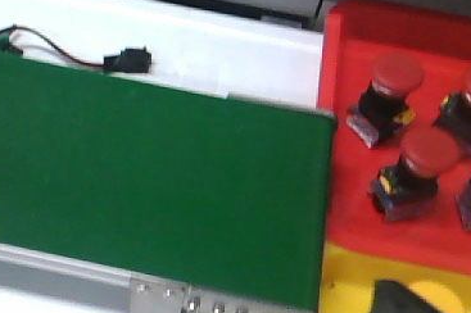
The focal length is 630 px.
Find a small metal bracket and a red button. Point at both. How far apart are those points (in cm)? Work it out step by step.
Small metal bracket: pixel (157, 298), depth ≈ 38.7 cm
Red button: pixel (431, 150), depth ≈ 41.9 cm
Offset across the image ≈ 20.2 cm
Depth offset = 41.9 - 38.7 = 3.2 cm
Distance = √(offset across the image² + depth offset²) = √(20.2² + 3.2²) = 20.5 cm
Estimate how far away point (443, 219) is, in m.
0.476
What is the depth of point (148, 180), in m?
0.406
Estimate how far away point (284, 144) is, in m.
0.426
